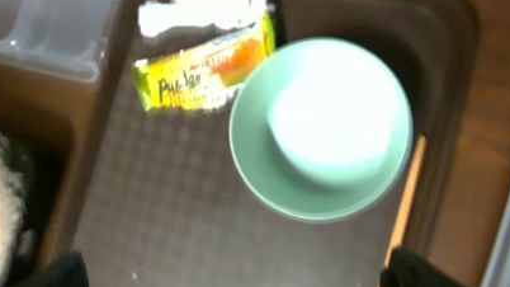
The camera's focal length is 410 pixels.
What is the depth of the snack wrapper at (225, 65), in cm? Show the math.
Actual size ~ 12.5 cm
Opposite edges: (141, 97), (272, 49)
Size in pixels = sqrt((272 - 141)**2 + (97 - 49)**2) = 140 px
Depth = focal length * actual size / size in pixels = 410 * 12.5 / 140 = 36.6 cm
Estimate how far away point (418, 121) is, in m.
0.30
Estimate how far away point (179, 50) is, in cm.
37.6
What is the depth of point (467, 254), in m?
0.28
